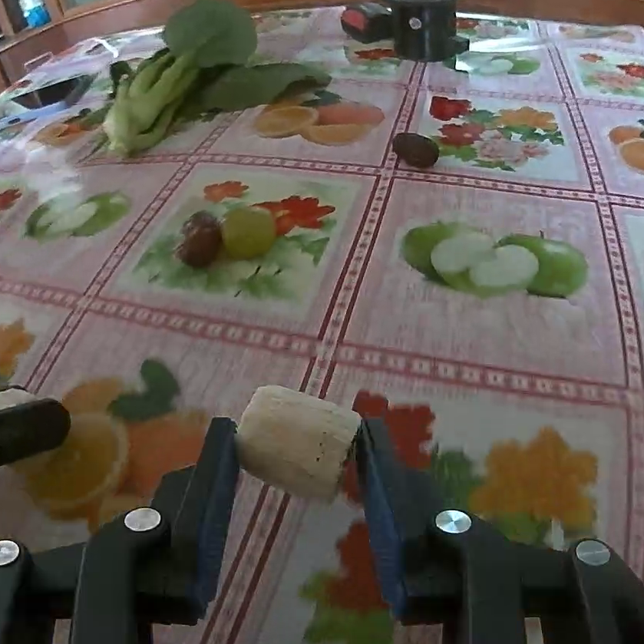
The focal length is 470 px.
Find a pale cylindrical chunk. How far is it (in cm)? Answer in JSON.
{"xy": [293, 440], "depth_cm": 10.6}
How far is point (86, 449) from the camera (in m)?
0.163
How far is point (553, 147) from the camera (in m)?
0.242
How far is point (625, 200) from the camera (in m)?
0.201
